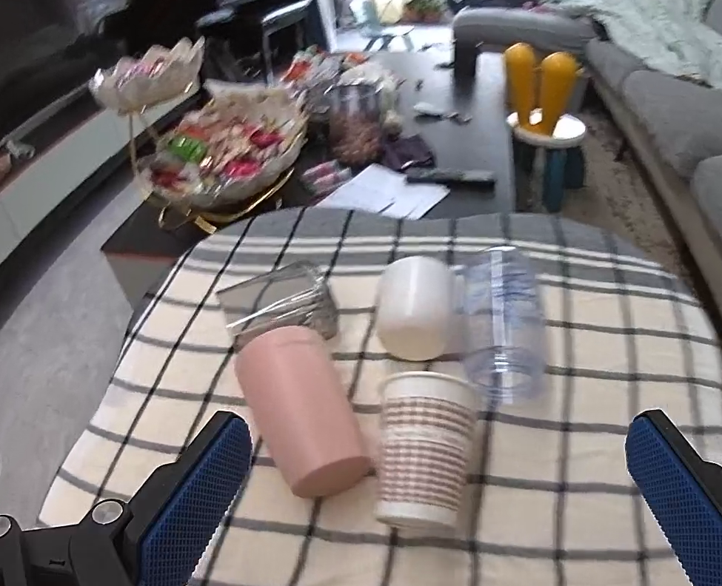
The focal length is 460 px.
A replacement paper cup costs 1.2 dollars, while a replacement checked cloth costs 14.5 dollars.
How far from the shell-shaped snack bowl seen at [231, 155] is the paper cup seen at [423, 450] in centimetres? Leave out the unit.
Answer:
58.8
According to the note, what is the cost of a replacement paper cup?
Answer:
1.2 dollars.
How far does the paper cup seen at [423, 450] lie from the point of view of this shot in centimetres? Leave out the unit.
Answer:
25.9
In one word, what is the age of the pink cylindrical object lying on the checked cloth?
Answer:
Indeterminable.
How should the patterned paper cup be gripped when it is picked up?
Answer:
It should be gripped gently around its sides so that it is not crushed.
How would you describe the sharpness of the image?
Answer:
Somewhat soft and blurry.
